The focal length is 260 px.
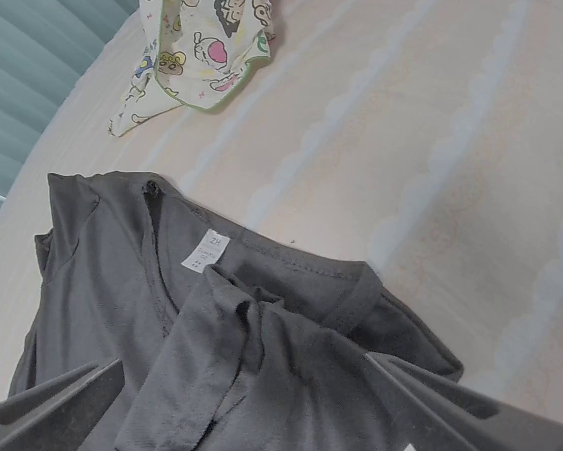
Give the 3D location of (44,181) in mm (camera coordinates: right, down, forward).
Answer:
(-566, -113, 471)

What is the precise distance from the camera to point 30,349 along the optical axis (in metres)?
0.23

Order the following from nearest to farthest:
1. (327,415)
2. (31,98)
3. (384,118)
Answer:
(327,415)
(384,118)
(31,98)

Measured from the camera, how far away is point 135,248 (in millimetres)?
197

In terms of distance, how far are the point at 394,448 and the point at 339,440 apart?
2.5 centimetres

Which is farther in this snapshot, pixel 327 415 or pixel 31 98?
pixel 31 98

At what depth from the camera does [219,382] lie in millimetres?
120

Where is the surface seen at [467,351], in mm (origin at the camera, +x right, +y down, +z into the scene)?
(83, 53, 98)

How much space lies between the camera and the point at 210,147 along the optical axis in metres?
0.21

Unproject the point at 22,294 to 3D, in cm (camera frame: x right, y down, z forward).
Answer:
(-45.0, 12.3, 31.4)

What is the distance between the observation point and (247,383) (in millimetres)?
118

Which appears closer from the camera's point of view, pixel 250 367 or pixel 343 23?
pixel 250 367

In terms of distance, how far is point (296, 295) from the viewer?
13.7cm

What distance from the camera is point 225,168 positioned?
19.8cm

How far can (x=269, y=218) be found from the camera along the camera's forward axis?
0.543ft

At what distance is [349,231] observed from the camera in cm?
14.3

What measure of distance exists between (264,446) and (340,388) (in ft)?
0.15

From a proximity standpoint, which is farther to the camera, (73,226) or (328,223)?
(73,226)

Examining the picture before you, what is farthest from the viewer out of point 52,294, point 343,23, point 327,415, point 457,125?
point 52,294

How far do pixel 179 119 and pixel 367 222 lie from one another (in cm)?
22.1

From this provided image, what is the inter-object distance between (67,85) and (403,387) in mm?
1670

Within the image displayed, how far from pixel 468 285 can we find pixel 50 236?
1.457ft

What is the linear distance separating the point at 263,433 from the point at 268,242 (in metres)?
0.10
